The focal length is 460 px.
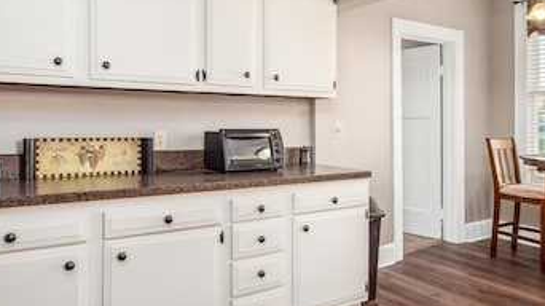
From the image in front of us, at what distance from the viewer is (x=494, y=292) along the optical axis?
322 cm

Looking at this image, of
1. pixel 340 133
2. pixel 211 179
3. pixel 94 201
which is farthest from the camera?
pixel 340 133

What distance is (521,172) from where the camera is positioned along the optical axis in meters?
4.42

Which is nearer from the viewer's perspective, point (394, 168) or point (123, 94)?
point (123, 94)

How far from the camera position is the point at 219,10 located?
106 inches

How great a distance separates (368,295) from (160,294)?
4.72ft

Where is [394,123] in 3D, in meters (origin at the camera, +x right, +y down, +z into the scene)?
(1.03, -0.25, 3.85)

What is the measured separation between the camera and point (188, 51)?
262cm

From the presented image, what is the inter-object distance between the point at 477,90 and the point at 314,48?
7.68 feet

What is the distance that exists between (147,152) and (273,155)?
74cm

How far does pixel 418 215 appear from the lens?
4.75 m

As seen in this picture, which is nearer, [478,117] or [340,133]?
[340,133]

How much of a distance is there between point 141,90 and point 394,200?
229 centimetres

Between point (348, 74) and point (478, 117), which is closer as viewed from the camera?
point (348, 74)

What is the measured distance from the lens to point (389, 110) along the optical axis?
383 centimetres

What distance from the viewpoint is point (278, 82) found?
9.62 ft

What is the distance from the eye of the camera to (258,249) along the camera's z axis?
2.47m

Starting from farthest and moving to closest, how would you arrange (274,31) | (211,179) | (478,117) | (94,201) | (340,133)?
(478,117) > (340,133) > (274,31) > (211,179) > (94,201)

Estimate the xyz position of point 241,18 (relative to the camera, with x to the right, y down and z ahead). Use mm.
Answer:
(-185, -818, 2770)

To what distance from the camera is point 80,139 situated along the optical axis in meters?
2.54

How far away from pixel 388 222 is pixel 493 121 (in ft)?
5.91

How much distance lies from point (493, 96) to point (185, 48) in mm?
3440

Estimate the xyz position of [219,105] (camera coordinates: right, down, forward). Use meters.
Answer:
(-0.34, -0.31, 3.00)
